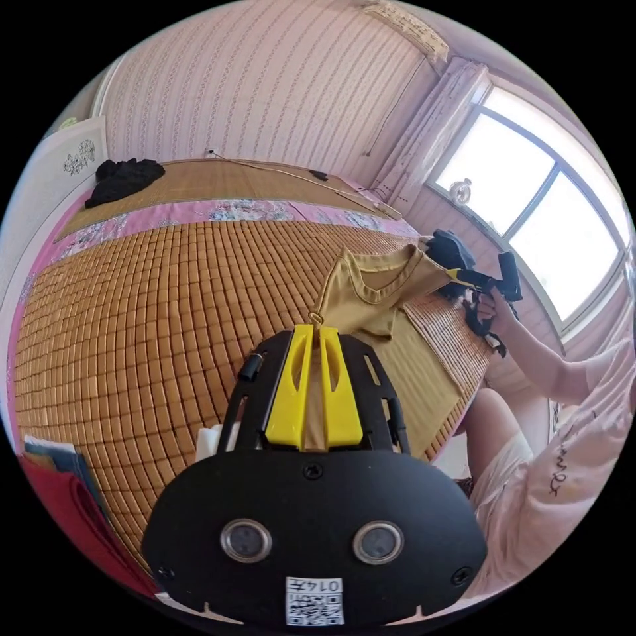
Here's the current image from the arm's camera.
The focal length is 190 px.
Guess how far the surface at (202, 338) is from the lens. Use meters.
I'd estimate 0.292 metres.
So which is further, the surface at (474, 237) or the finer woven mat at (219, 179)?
Looks like the surface at (474, 237).
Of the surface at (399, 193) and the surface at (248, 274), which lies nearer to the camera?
The surface at (248, 274) is in front.
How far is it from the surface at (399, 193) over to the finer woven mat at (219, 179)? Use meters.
Around 1.681 metres, point to point.
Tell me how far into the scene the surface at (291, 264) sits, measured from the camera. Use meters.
It's roughly 0.492 metres from the lens.
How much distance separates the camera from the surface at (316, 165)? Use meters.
That's 1.380 metres.
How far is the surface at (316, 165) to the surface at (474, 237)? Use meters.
Looks like 1.592 metres.
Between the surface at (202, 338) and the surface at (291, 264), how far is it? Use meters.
Approximately 0.305 metres.
